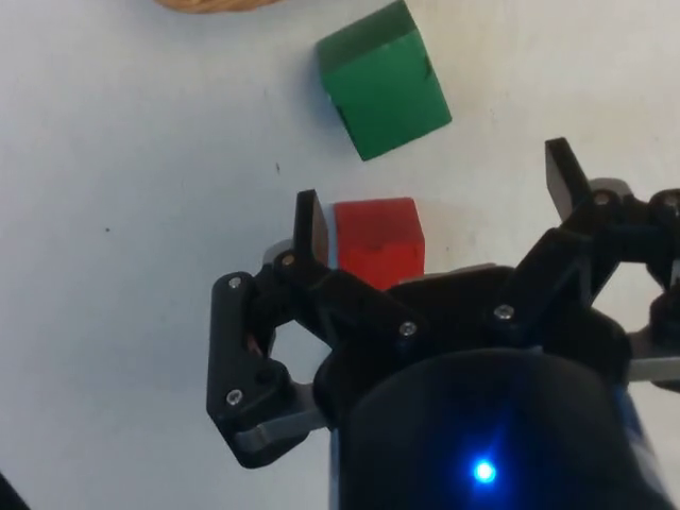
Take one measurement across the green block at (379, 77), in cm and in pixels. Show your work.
Physical span ≈ 6.5 cm
Opposite edges: (353, 24), (411, 140)
Span in pixels = √((411 - 353)² + (140 - 24)²) = 130 px
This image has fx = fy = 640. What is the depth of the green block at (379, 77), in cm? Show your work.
Depth = focal length · physical span / span in pixels = 640 · 6.5 / 130 = 32.0 cm
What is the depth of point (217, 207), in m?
0.393
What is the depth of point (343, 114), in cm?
30.7
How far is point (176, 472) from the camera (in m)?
0.554
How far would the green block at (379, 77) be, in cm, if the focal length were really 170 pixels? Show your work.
Depth = focal length · physical span / span in pixels = 170 · 6.5 / 130 = 8.5 cm
